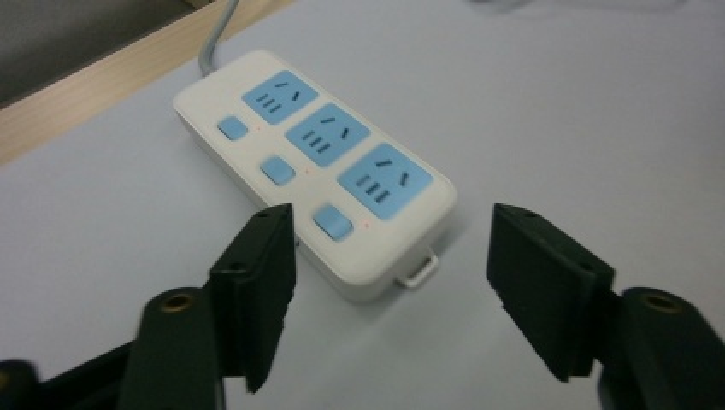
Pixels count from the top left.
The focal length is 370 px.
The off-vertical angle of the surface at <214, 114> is 87°.
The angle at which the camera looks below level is 57°.
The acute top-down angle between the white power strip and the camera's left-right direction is 46°.
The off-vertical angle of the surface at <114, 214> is 90°.
